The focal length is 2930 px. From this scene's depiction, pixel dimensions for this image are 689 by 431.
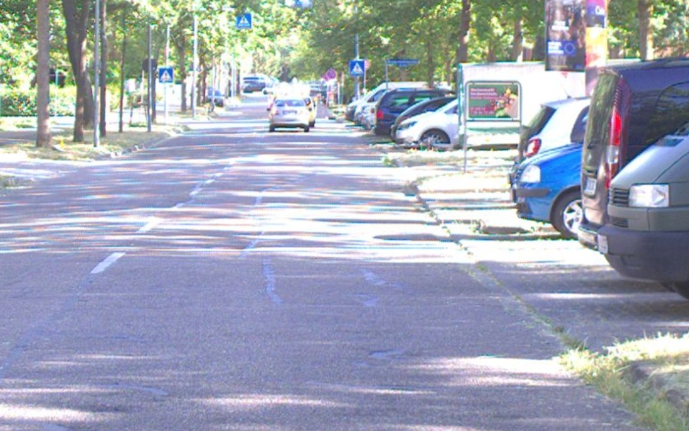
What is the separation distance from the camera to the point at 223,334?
19.3 m

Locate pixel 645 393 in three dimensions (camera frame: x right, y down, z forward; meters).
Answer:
(1.56, 0.91, 15.24)

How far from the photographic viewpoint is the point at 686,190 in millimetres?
20078

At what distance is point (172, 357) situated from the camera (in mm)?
17561

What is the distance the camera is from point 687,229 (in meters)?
20.3

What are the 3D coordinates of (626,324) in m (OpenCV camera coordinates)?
(1.94, 0.75, 20.25)

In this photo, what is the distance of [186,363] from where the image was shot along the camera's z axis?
17214 millimetres

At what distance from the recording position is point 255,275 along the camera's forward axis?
2543cm

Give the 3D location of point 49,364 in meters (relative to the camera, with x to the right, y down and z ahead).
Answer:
(-1.73, 0.86, 17.13)

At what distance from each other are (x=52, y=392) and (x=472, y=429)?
2.61 meters

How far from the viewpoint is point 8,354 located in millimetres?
17715

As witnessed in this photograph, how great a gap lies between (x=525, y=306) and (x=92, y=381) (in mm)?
6550

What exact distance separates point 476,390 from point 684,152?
5.25 meters

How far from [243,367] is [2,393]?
2.07 metres

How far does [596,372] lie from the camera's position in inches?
657

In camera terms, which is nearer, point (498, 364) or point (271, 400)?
point (271, 400)

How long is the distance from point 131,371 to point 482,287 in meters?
8.13

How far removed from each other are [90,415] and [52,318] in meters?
6.46

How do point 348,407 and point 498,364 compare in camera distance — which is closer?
point 348,407

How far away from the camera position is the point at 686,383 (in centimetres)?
1537
